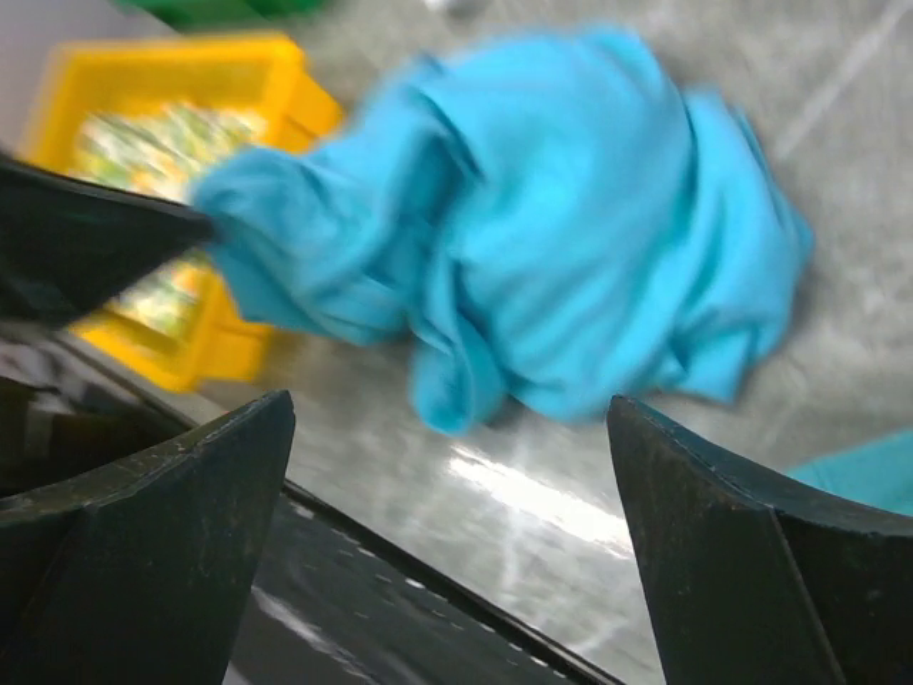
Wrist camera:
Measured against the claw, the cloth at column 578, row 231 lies right.
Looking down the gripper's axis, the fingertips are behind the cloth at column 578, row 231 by 0.105 meters.
